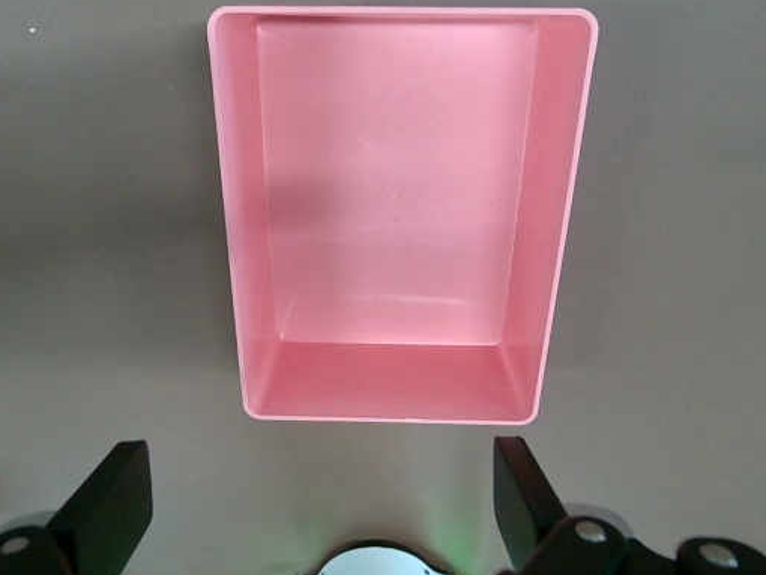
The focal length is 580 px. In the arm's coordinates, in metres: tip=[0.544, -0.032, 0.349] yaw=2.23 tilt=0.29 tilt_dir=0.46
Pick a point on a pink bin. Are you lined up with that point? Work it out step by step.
Pink bin: pixel (398, 143)
Going straight down, the gripper lands at: (367, 144)
Error right in the picture ~ 0.026 m
Error up in the picture ~ 0.001 m
Picture right, in the arm's axes = (cos(yaw), sin(yaw)) = (cos(2.23), sin(2.23)) = (-0.612, 0.790)
Picture up, in the arm's axes = (-sin(yaw), cos(yaw)) = (-0.790, -0.612)
Move = error right * picture right + error up * picture up = 0.026 * (-0.612, 0.790) + 0.001 * (-0.790, -0.612) = (-0.017, 0.020) m
Target = tip + move = (0.544, -0.032) + (-0.017, 0.020) = (0.527, -0.012) m
Distance to move = sqrt((-0.017)**2 + 0.020**2) = 0.026 m
Lined up (within 0.02 m)? 0.026 >= 0.02, so no
